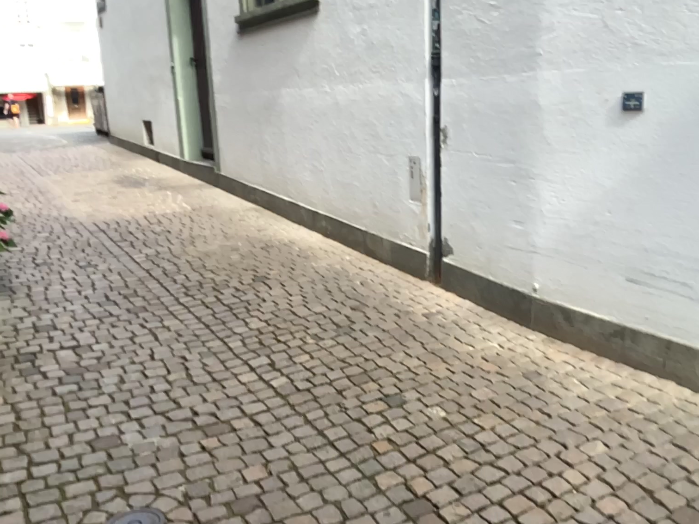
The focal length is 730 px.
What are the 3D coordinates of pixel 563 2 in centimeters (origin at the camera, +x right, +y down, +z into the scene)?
(102, -124, 344)

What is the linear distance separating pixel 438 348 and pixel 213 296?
1.65m

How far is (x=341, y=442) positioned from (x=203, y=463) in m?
0.54

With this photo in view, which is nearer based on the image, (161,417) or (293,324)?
(161,417)

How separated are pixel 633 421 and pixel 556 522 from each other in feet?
2.45

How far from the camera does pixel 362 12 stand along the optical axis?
496 cm

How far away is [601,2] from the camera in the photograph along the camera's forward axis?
3244 mm

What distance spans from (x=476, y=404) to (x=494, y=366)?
0.40 meters

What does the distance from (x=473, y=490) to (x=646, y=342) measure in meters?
1.26

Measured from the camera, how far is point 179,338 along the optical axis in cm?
402

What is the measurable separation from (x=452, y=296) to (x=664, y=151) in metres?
1.70

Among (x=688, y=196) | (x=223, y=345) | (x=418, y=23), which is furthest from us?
(x=418, y=23)

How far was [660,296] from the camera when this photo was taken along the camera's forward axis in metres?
3.19

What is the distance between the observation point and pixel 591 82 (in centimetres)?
335

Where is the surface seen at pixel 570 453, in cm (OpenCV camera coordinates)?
(84, 72, 271)

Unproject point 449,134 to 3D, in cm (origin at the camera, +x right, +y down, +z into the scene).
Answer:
(61, -78, 440)

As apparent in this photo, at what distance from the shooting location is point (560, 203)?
3627 millimetres

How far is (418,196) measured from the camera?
15.8 ft

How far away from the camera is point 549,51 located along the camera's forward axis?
3.55 metres

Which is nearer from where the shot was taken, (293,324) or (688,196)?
(688,196)

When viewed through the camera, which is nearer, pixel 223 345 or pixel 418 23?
pixel 223 345

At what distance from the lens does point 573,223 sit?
357 cm

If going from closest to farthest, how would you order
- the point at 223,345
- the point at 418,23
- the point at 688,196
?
the point at 688,196 < the point at 223,345 < the point at 418,23
